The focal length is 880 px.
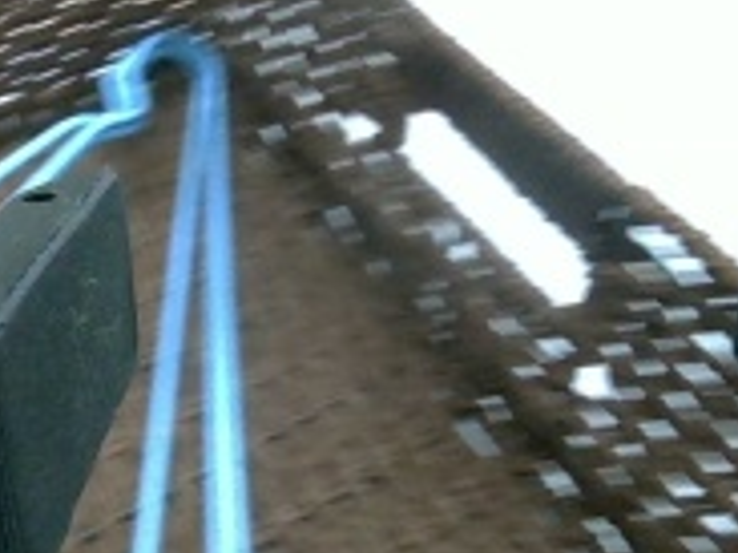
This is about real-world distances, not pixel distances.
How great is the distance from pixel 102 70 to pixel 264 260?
0.390 ft

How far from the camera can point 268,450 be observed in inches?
10.67

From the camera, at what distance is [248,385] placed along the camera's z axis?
0.938 ft

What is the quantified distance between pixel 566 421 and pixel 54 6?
24.6cm

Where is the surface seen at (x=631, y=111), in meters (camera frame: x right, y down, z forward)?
(0.124, -0.078, 0.414)

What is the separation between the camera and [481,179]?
247 millimetres

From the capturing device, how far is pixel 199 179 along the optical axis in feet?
1.134

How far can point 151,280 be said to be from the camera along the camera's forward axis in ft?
1.019

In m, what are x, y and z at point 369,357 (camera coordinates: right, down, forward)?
(0.000, 0.028, 0.298)

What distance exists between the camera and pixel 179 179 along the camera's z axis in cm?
34.5

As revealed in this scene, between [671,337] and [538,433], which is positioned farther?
[538,433]

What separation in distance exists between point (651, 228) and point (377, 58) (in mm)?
107

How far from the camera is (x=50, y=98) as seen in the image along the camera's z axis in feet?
1.187

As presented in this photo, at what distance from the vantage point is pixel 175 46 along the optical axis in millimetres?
377

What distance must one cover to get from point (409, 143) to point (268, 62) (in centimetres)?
8.6

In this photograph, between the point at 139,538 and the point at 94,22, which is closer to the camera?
the point at 139,538

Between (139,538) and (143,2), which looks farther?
(143,2)

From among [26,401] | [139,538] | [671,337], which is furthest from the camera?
[139,538]

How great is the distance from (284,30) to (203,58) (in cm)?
7.5

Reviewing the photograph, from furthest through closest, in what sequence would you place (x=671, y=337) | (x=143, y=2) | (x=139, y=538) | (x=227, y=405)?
(x=143, y=2) → (x=227, y=405) → (x=139, y=538) → (x=671, y=337)

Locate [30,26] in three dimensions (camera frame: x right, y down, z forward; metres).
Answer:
(-0.130, -0.096, 0.340)

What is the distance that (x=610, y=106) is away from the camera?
0.414 m

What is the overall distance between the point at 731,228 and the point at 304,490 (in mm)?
218
